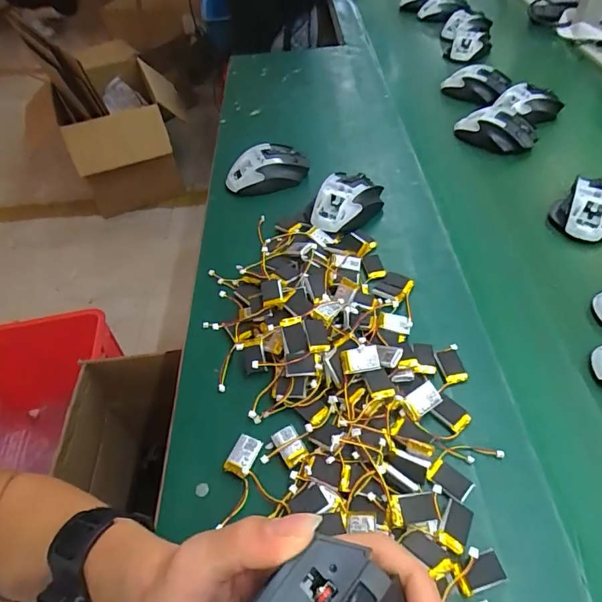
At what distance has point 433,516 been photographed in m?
0.321

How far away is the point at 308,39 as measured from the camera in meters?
1.356

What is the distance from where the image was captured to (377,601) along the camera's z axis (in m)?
0.171

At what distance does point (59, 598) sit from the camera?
0.263 m

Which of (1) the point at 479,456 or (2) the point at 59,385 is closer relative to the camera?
(1) the point at 479,456

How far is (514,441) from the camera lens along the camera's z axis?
374 mm

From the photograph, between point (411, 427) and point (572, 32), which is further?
point (572, 32)

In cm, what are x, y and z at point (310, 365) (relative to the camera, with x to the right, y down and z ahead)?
(0.8, 5.7, 39.4)

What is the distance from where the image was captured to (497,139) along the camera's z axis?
0.667m

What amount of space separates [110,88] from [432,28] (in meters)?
1.637

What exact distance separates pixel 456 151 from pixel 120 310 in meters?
1.275

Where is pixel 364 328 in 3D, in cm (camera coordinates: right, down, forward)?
(6.2, 2.7, 43.7)

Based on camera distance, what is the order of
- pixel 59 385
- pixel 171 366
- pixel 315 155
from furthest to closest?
pixel 59 385, pixel 171 366, pixel 315 155

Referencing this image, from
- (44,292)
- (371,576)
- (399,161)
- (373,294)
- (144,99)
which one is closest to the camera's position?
(371,576)

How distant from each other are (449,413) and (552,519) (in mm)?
100

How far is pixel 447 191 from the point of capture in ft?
2.532

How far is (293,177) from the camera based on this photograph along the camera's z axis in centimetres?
62.1

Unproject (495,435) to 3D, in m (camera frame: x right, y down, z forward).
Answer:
(0.163, 0.112, 0.377)

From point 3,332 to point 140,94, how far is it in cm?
139.8

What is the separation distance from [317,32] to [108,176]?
1.109 metres

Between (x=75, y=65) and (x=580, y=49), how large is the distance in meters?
1.581

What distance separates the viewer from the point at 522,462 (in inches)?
14.09

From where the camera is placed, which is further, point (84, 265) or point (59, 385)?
point (84, 265)
